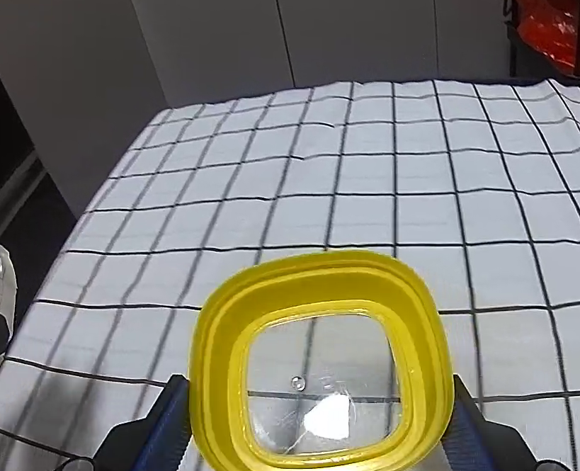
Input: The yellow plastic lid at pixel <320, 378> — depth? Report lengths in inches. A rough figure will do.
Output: 7
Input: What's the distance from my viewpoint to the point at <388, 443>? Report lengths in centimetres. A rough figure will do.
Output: 9
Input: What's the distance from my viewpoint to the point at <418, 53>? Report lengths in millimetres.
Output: 945
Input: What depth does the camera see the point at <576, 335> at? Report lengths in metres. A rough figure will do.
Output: 0.17
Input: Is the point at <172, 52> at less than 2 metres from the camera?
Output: yes
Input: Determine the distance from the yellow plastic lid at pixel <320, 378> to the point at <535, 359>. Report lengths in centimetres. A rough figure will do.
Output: 10
